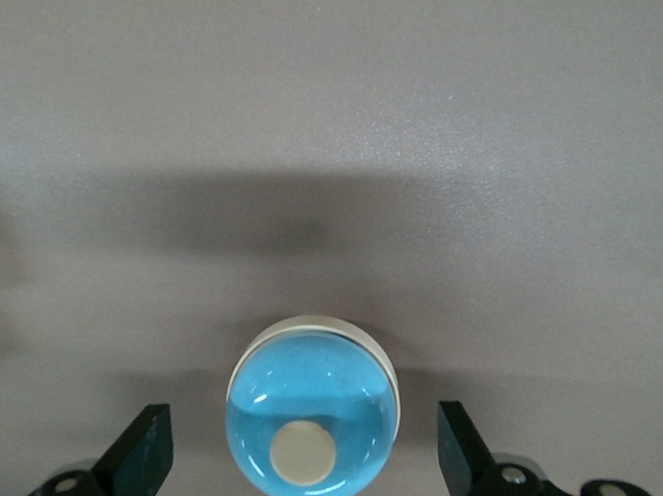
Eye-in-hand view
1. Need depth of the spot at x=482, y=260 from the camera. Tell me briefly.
Roughly 16.3 centimeters.
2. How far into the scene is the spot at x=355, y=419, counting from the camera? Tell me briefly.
Its depth is about 13.6 centimeters.
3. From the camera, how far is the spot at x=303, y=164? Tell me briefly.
The spot at x=303, y=164 sits about 16.3 centimeters away.
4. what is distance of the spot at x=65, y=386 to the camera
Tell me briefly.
I'd say 18.0 centimeters.
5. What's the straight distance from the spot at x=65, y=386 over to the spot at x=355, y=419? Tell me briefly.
Around 12.2 centimeters, point to point.
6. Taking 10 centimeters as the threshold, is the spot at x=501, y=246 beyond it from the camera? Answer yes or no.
Yes.
